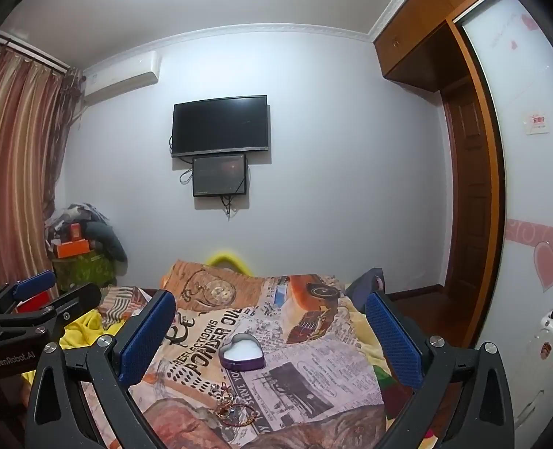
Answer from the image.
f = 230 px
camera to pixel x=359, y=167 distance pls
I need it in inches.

Roughly 65.2 in

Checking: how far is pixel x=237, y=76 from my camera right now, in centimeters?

Roughly 152.6 cm

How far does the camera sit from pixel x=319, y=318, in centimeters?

Roughly 65.6 cm

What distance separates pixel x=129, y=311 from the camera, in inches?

Roughly 35.6 in

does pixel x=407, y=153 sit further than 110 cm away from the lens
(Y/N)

Y

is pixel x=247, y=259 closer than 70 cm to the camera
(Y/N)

N

